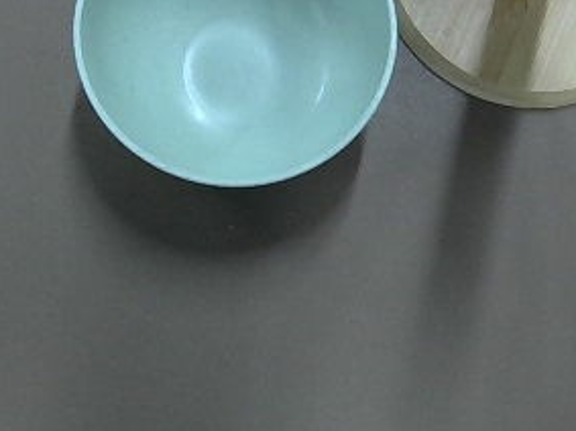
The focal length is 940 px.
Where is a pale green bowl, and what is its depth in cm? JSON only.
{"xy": [235, 15], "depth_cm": 43.9}
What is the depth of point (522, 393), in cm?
42.5
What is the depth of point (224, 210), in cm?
43.5
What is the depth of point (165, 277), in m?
0.43
